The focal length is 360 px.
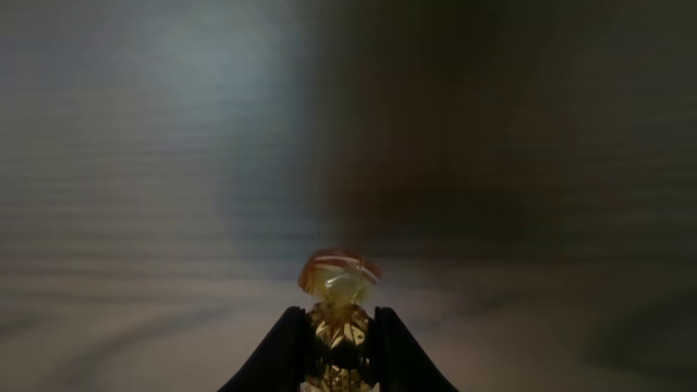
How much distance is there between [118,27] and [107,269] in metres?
0.083

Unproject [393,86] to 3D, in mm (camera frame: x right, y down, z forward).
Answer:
(14, -33, 105)

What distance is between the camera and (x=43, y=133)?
11.0 cm

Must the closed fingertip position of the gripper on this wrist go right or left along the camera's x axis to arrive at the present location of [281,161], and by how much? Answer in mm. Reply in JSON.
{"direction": "left", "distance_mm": 21}

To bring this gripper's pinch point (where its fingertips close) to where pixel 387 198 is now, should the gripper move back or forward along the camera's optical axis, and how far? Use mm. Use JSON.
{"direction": "forward", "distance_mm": 19}

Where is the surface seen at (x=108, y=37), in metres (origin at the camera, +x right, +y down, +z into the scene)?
(-0.067, -0.046, 0.100)

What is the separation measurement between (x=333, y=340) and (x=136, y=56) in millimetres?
95

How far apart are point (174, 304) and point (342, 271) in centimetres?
8.1

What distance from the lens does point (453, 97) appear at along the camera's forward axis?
4.19 inches

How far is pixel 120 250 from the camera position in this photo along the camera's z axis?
0.126 m

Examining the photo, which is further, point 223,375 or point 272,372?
point 223,375

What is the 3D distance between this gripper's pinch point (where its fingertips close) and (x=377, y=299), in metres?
0.038

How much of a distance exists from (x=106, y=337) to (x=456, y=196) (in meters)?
0.146

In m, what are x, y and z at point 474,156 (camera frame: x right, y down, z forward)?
(0.041, -0.014, 0.113)

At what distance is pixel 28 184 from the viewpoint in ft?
0.380

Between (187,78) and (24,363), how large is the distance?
0.141 meters

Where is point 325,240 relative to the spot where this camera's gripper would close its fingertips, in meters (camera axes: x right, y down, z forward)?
(-0.008, -0.016, 0.025)

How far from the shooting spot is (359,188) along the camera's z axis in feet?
0.385

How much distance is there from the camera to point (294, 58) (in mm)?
101

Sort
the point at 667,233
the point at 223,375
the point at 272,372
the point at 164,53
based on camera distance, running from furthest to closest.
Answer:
the point at 223,375 → the point at 667,233 → the point at 164,53 → the point at 272,372

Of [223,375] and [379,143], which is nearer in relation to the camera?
[379,143]

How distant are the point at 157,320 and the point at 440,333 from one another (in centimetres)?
11.1

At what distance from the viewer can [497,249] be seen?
0.415 feet

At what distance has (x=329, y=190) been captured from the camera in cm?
11.8

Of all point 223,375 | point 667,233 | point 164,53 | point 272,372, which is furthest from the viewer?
point 223,375

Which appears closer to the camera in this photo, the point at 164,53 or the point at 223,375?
the point at 164,53

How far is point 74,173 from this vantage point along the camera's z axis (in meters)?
0.115
